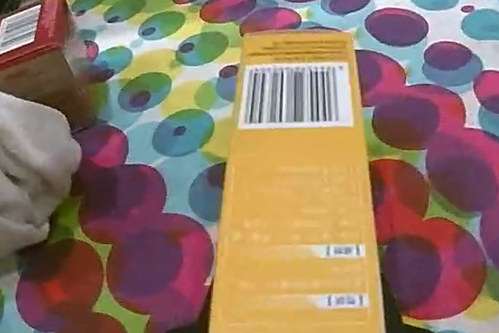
Q1. From the camera's own point of view, is the red box at 18,51 toward its left or right?
A1. left

Q2. Suppose the planner flips the frame vertically. Which side, right or left, holds the red box at 18,51?
A2. left

